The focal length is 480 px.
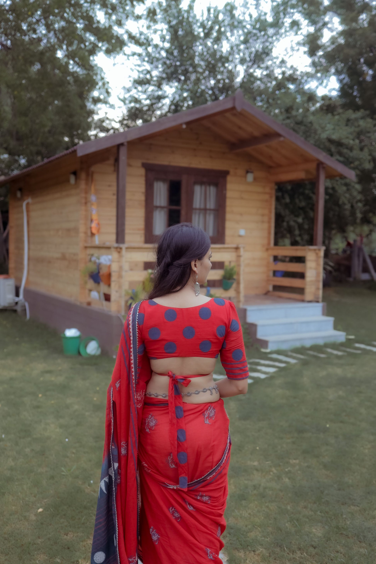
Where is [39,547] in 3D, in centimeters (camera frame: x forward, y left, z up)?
(279, 86, -154)

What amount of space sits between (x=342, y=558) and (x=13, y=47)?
1427 cm

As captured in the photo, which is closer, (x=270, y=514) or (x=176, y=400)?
(x=176, y=400)

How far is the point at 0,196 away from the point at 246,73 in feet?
33.3

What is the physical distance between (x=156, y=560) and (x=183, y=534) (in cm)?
21

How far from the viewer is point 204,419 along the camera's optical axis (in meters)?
1.97

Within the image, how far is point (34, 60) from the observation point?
13.2m

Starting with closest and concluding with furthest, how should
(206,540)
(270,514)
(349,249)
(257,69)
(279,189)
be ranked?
(206,540) < (270,514) < (279,189) < (257,69) < (349,249)

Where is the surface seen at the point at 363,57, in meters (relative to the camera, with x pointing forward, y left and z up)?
(15.62, -5.68, 7.26)

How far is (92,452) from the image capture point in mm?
4078

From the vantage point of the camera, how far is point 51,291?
10.3 meters

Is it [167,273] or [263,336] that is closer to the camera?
[167,273]

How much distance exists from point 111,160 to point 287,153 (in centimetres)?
362

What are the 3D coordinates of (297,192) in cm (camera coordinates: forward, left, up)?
(1274, -290, 235)

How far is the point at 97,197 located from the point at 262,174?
3.98 metres

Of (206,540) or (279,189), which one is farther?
(279,189)

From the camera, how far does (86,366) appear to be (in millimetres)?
6836

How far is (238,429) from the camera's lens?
15.3 feet

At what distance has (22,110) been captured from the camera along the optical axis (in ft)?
45.6

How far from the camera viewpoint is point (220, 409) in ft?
6.77

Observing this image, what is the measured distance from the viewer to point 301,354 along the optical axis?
7.73 metres

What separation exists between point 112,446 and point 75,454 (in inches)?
90.8

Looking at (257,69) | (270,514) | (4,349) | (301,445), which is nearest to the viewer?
(270,514)
